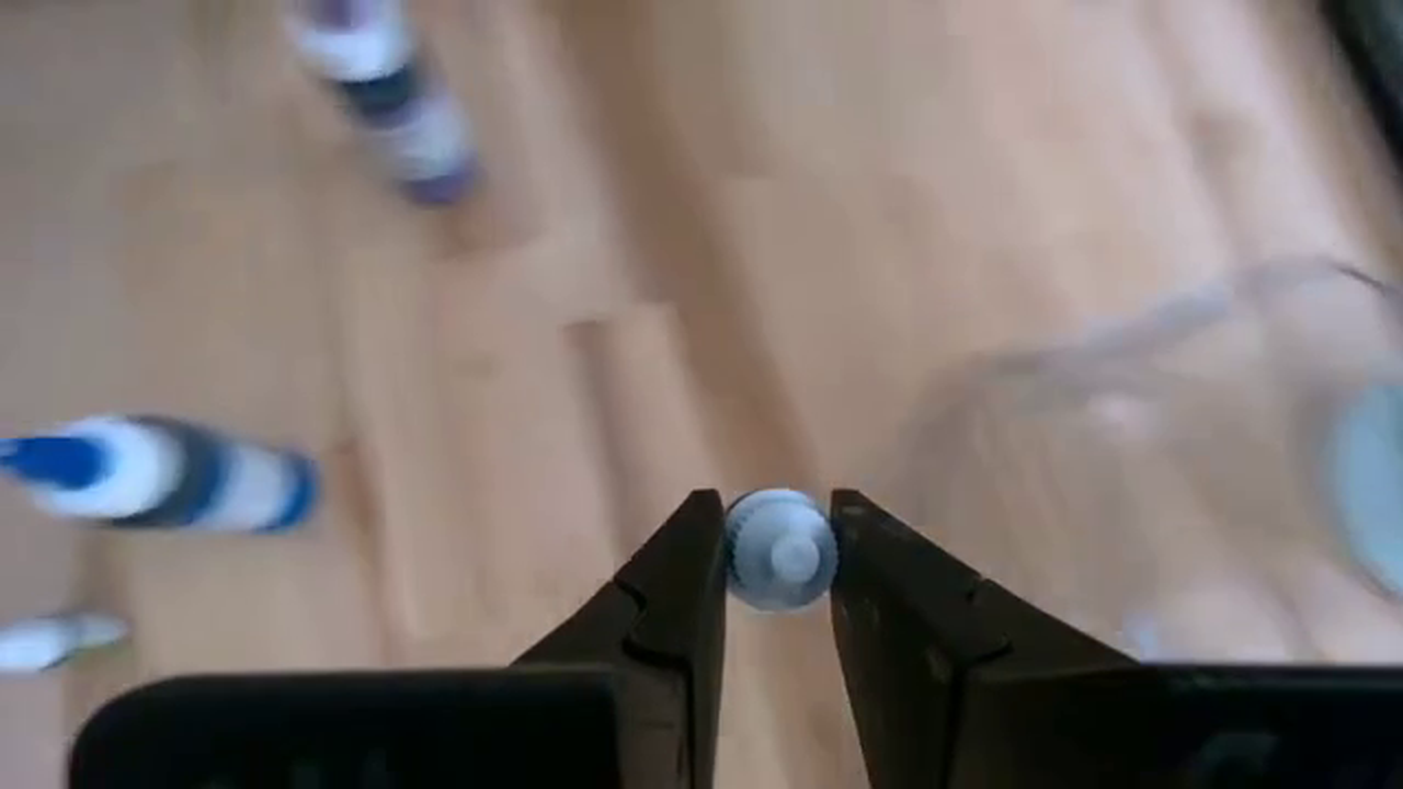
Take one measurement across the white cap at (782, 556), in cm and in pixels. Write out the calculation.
Physical span ≈ 1.7 cm
Edge pixels: (782, 489), (782, 610)
Span in the image = 610 - 489 = 121 px
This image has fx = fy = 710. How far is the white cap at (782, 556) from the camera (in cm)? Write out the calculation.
Depth = focal length · physical span / span in the image = 710 · 1.7 / 121 = 10.0 cm
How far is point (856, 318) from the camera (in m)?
0.312
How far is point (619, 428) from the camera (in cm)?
29.6
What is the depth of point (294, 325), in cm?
29.5
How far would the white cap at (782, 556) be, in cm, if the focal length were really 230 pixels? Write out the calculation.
Depth = focal length · physical span / span in the image = 230 · 1.7 / 121 = 3.2 cm
